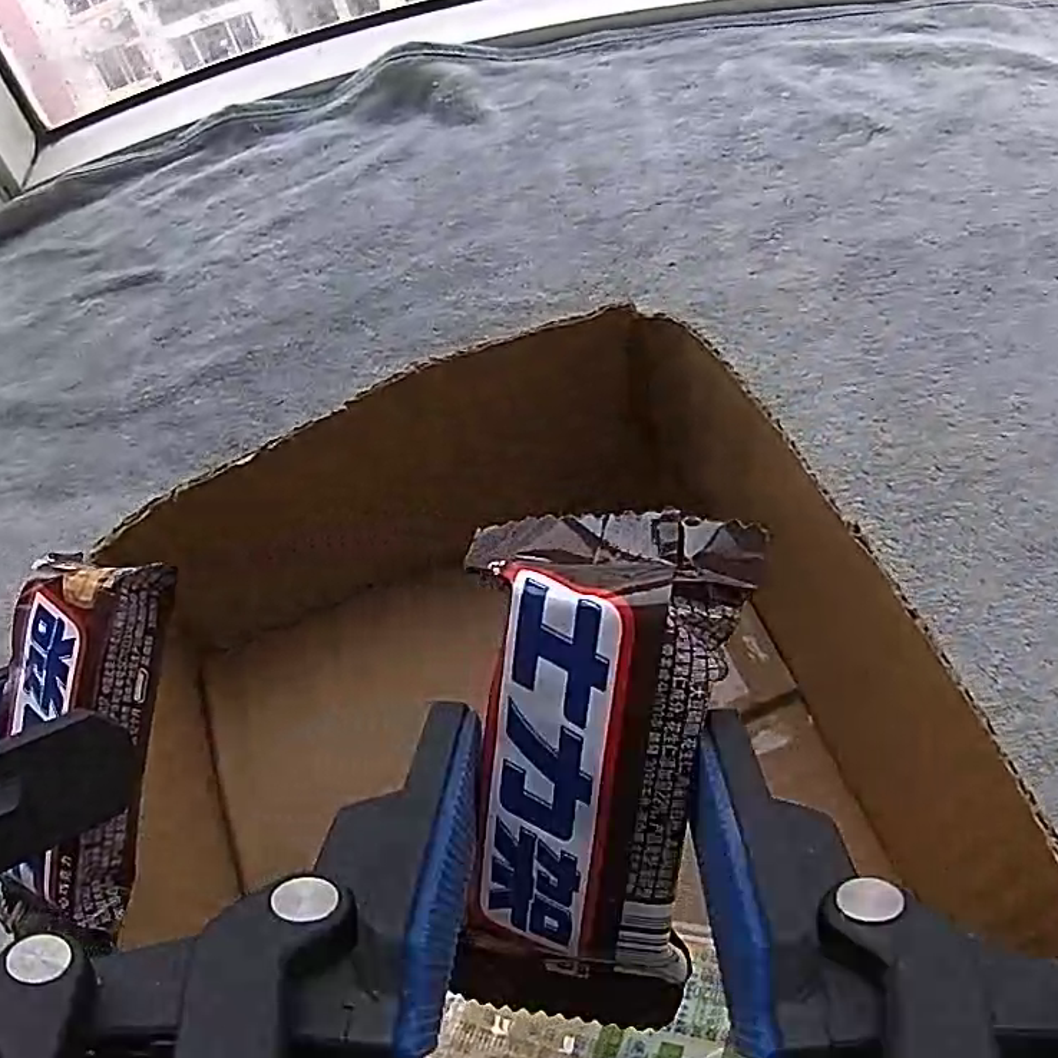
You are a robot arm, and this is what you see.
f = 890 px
Test: the printed label at pixel x=556, y=718 width greater than 2 inches?
Answer: No
